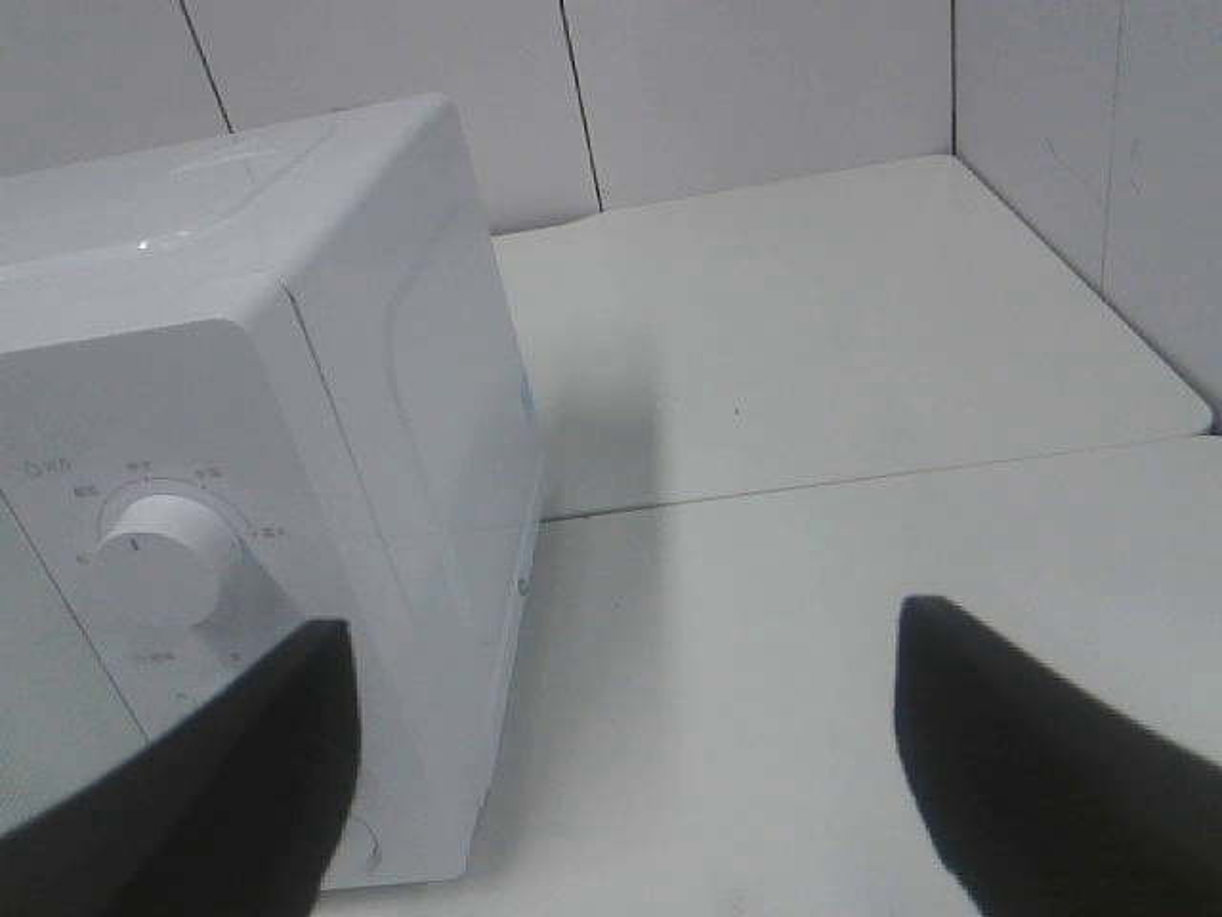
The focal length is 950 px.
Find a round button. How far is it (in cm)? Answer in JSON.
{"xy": [167, 562], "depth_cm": 27.3}
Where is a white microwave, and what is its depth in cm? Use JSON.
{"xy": [270, 405], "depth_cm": 26.8}
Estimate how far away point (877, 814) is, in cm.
37.2
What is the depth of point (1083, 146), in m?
0.705
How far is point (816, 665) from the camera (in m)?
0.447
